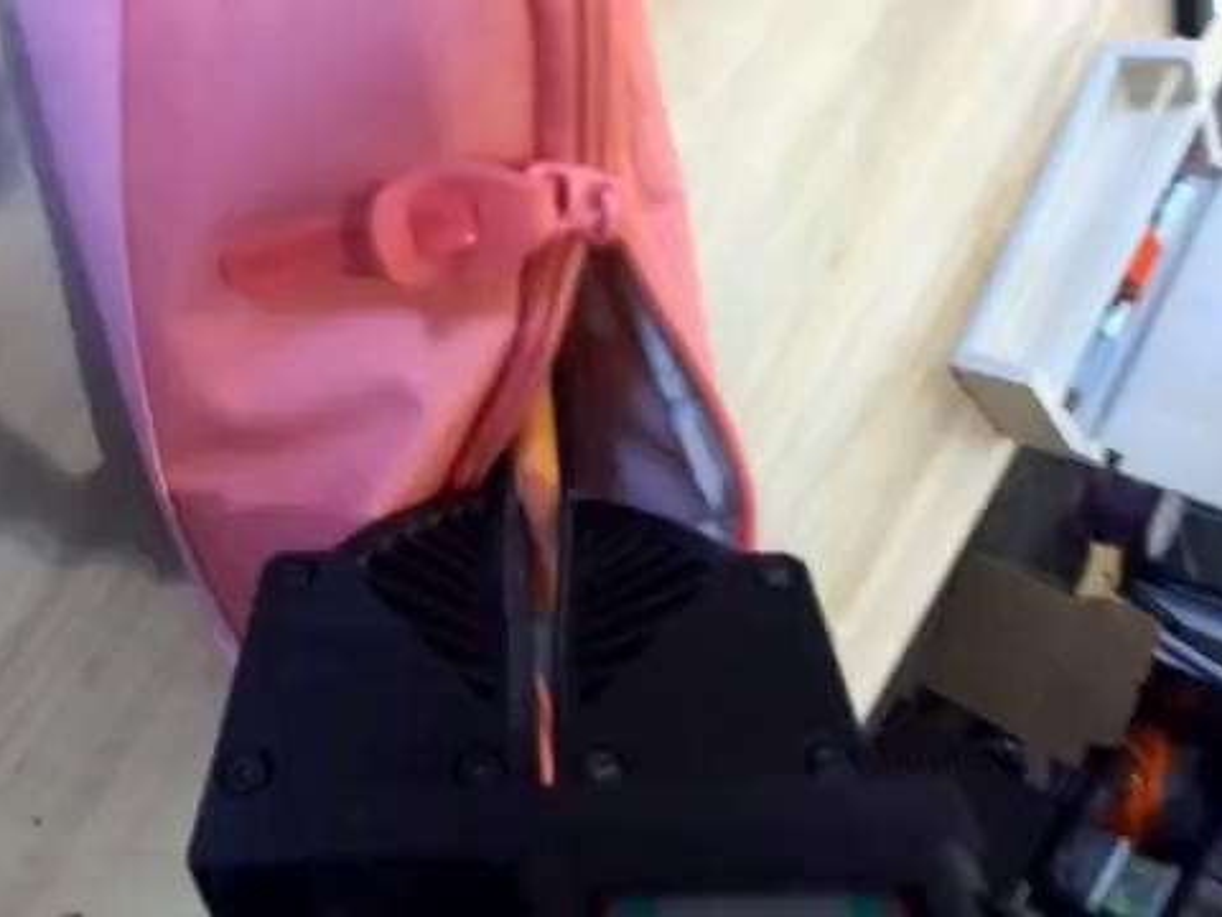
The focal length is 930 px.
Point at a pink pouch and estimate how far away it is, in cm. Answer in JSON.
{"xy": [370, 174], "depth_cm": 17.7}
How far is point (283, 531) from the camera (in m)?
0.197
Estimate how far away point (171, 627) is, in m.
0.228
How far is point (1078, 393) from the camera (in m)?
0.509
